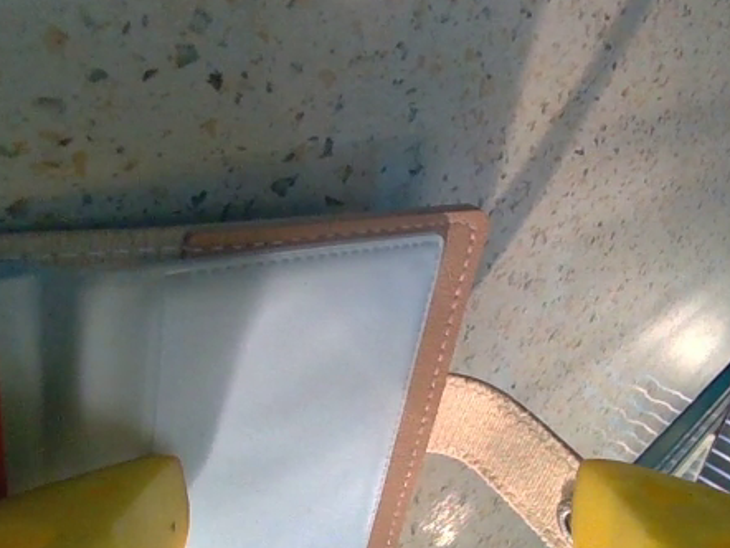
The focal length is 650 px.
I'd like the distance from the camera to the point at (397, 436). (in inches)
5.1 in.
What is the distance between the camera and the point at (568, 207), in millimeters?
176 mm.
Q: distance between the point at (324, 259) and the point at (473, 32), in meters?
0.054 m.
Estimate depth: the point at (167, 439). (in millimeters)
91 mm.
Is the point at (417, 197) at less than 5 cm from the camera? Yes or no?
No.
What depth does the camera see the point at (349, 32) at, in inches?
3.8 in.
